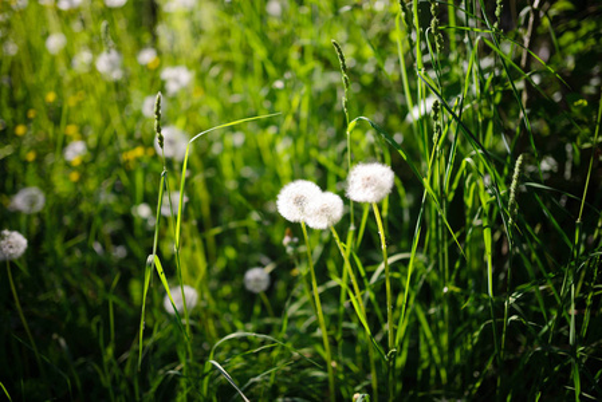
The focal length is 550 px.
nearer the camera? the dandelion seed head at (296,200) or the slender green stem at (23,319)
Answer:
dandelion seed head
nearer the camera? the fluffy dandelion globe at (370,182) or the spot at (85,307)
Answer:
fluffy dandelion globe at (370,182)
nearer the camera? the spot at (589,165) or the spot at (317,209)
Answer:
spot at (317,209)
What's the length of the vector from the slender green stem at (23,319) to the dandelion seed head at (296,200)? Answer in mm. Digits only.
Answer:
351
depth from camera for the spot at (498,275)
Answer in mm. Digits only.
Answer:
695
